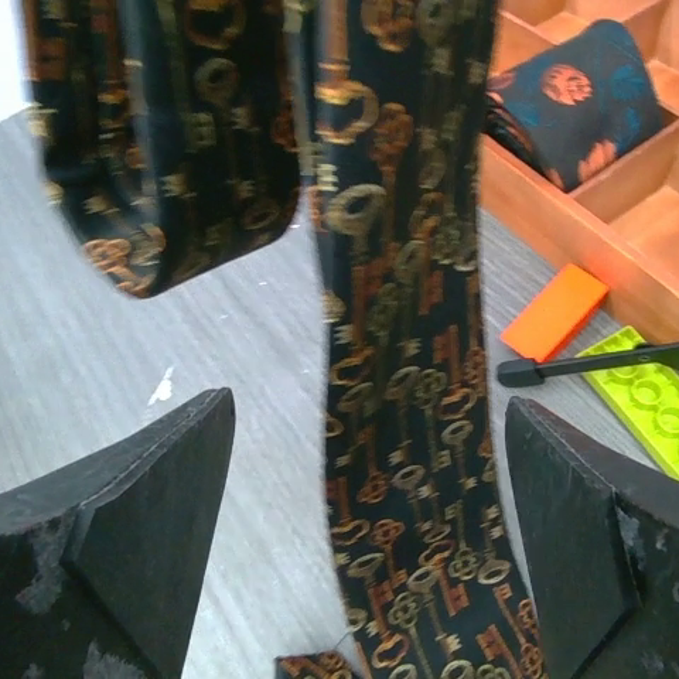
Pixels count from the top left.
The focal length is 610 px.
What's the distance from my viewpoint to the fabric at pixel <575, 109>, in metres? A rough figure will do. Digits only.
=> 0.30
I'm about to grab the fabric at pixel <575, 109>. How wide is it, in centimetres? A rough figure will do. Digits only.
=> 8
